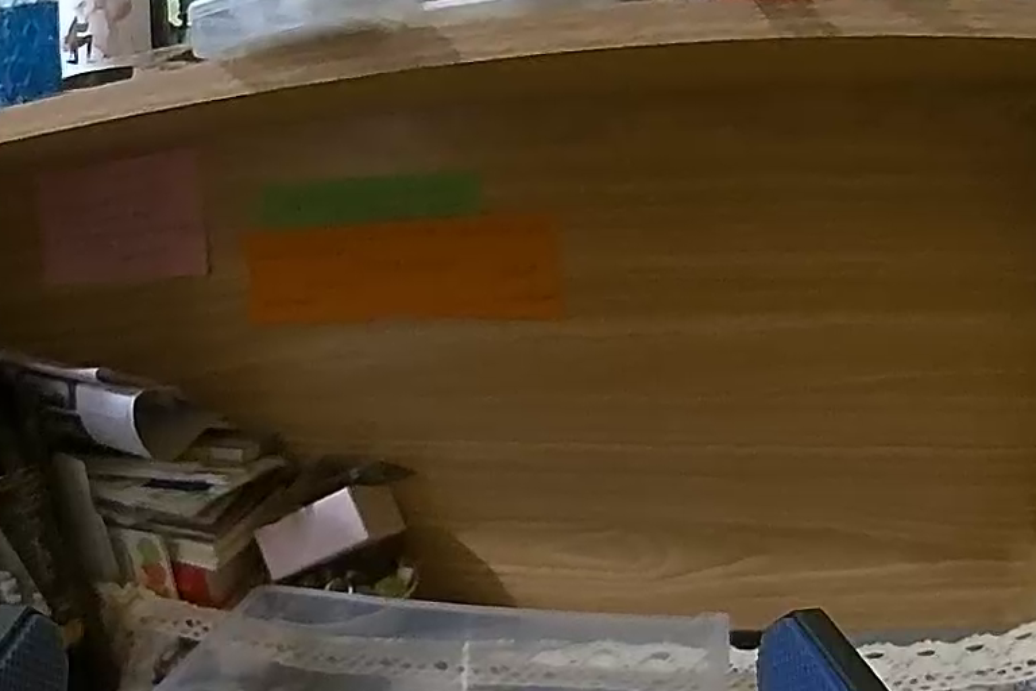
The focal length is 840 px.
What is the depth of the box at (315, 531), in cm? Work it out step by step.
True size ≈ 9.3 cm
Edges: (260, 553), (395, 500)
Size in pixels = √((395 - 260)² + (553 - 500)²) = 145 px
Depth = focal length · true size / size in pixels = 840 · 9.3 / 145 = 53.9 cm
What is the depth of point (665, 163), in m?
0.444
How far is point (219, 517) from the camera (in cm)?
49.0
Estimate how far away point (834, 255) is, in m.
0.427
